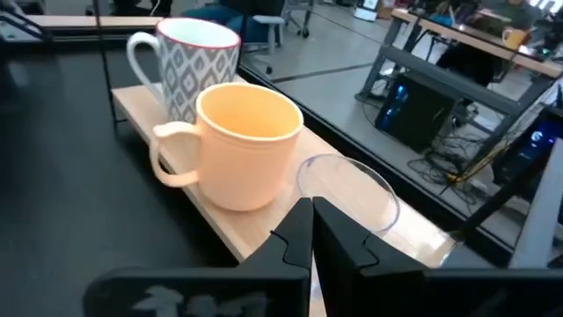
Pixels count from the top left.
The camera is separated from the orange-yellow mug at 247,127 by 26.5 cm.
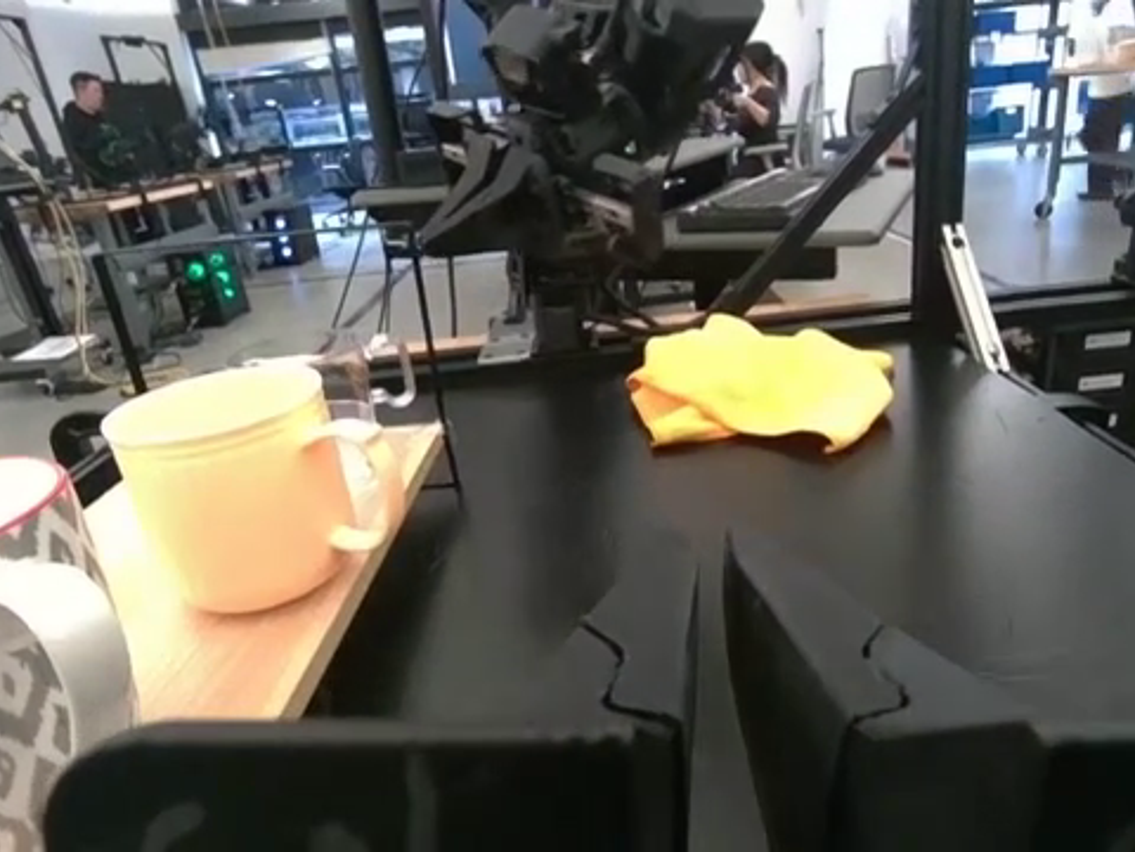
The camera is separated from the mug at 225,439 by 29.0 cm.
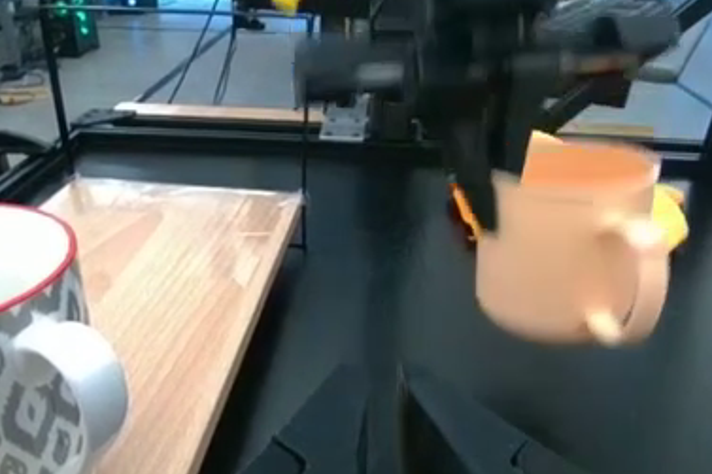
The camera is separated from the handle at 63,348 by 17.3 cm.
